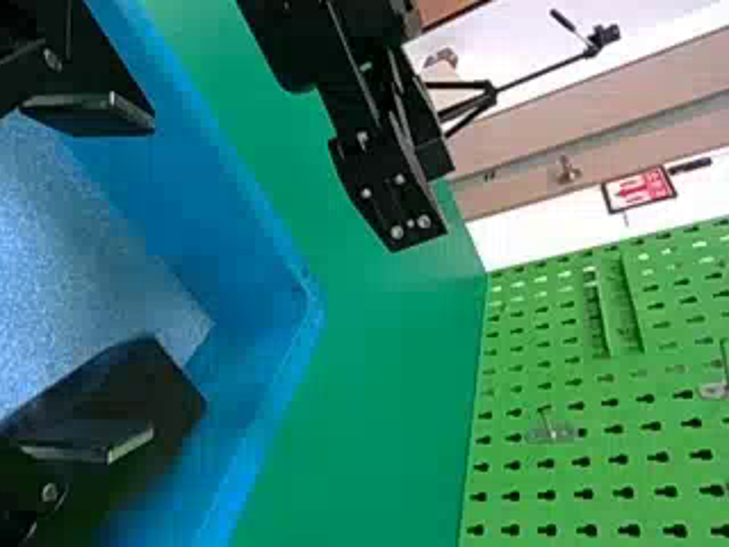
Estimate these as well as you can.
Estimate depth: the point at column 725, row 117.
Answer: 144.9 centimetres
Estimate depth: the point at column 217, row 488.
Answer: 23.3 centimetres
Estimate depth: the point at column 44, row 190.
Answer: 27.7 centimetres
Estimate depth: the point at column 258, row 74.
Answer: 52.1 centimetres
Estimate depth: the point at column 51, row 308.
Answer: 26.5 centimetres
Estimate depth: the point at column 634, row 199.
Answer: 132.7 centimetres
